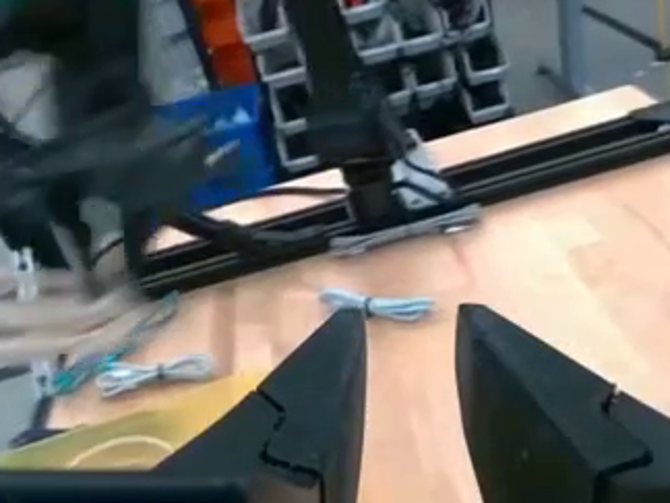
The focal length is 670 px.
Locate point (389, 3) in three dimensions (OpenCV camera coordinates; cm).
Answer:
(18.7, -85.0, 223.4)

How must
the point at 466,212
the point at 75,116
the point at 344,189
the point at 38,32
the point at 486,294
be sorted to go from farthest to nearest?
the point at 344,189 > the point at 466,212 > the point at 486,294 > the point at 75,116 > the point at 38,32

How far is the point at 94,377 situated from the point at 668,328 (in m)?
0.529

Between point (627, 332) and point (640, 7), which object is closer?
point (627, 332)

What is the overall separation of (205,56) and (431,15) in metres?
0.930

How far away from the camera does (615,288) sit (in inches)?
23.17

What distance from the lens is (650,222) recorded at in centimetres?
64.8

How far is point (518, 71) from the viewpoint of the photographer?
2.999m

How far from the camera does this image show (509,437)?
81 millimetres

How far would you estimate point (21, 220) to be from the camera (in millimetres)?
334

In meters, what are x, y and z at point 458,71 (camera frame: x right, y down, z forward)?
(0.441, -0.648, 2.359)

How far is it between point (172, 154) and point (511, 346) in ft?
0.929

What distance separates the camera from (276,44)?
2210 mm

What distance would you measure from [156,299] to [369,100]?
32.5cm

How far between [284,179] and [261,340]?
1807 millimetres

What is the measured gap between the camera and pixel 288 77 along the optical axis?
225.9 centimetres

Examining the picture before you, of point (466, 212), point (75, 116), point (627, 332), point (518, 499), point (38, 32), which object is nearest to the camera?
point (518, 499)

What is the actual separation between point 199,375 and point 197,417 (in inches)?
3.33

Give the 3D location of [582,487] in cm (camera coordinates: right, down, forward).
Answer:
(2.3, 2.2, 6.2)

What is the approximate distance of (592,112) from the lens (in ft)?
2.749

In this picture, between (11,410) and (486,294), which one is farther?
(11,410)

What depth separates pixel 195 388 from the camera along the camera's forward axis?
0.623 m

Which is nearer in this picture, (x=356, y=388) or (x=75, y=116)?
(x=356, y=388)
